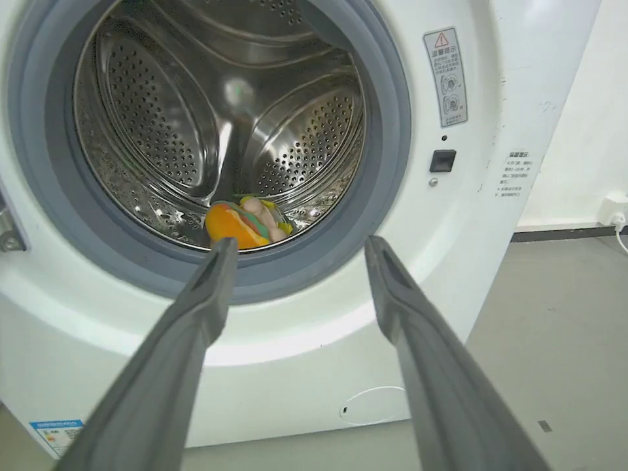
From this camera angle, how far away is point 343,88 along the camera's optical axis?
59.0 centimetres

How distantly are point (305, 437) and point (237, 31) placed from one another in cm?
70.7

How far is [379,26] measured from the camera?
240 mm

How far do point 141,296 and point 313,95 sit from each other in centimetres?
46.5

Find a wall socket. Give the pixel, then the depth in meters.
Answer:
(615,208), 1.025 meters

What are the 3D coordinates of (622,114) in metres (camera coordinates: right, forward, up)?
(0.888, 0.886, 0.349)

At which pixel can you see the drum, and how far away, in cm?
[167,131], 57.6 cm

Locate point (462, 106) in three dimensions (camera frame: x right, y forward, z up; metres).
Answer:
(0.133, 0.285, 0.116)

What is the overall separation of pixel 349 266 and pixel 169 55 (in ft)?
1.580

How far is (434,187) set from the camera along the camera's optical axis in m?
0.327

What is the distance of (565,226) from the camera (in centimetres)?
106.5

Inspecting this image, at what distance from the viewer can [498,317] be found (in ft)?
2.617

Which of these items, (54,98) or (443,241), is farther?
(443,241)

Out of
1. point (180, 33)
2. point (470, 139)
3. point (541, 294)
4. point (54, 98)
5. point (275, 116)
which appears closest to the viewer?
point (54, 98)

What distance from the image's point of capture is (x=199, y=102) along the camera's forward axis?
23.24 inches

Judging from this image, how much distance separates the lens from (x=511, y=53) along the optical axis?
0.248 metres

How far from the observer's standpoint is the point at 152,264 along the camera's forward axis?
34.6 cm

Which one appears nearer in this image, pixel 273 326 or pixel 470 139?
pixel 470 139

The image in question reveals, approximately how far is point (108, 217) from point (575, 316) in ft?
3.356
